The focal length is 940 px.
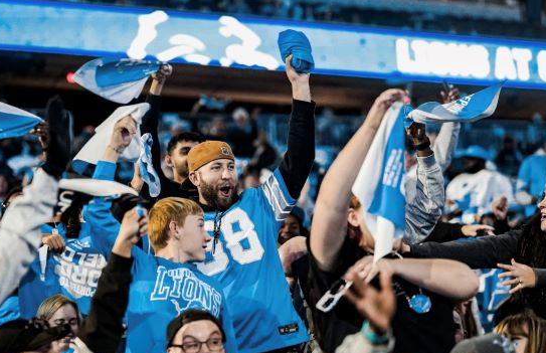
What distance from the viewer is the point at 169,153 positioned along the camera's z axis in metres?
5.80

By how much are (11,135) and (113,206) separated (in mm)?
1248

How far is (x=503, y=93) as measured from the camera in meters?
22.2

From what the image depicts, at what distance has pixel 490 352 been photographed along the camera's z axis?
3547 mm

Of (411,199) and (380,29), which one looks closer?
(411,199)

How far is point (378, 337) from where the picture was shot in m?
2.87

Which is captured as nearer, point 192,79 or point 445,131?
point 445,131

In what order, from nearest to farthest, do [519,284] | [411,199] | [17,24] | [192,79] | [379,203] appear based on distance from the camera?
1. [379,203]
2. [519,284]
3. [411,199]
4. [17,24]
5. [192,79]

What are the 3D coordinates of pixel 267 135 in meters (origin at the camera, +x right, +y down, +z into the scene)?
(-0.09, -0.72, 16.40)

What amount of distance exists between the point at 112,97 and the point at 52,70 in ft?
59.1

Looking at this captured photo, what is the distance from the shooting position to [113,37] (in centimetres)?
849

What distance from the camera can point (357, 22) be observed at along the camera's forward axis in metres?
26.1

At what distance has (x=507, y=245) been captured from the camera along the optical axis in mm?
4727

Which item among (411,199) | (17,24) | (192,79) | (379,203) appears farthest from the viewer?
(192,79)

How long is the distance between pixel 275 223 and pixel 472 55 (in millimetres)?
4673

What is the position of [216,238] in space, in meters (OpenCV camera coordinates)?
(-0.29, 0.32, 4.82)

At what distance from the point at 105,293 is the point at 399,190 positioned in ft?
4.06

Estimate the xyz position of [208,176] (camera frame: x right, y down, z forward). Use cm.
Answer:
(-34, 0, 497)

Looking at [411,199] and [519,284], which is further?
[411,199]

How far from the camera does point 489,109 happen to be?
485 cm

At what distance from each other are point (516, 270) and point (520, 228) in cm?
70

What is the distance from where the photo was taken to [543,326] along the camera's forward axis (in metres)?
3.93

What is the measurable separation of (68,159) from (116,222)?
0.67 m
